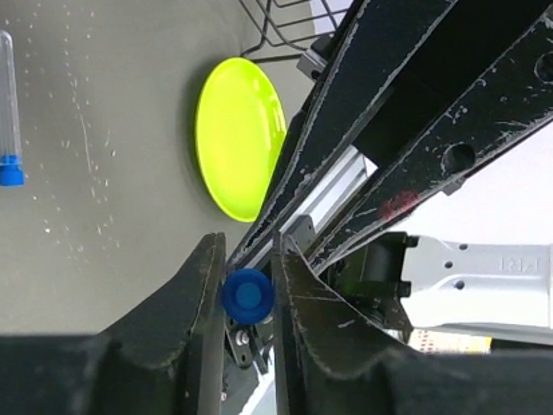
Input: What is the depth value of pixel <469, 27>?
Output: 143mm
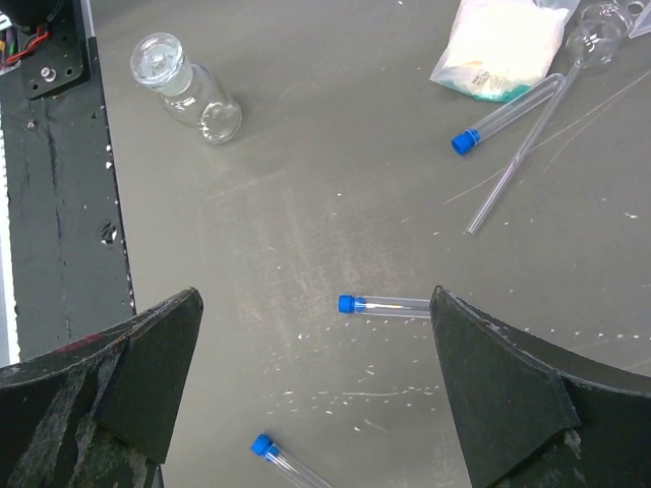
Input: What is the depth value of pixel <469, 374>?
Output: 112mm
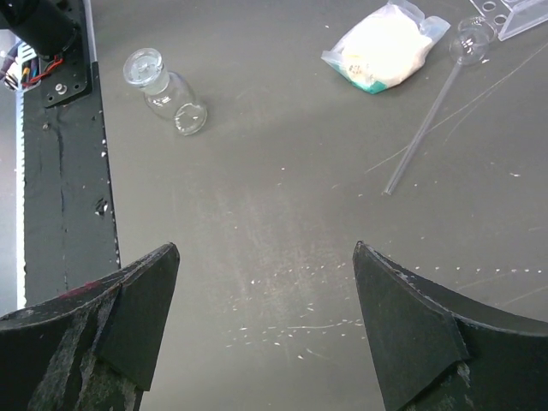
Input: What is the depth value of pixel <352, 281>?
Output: 284mm
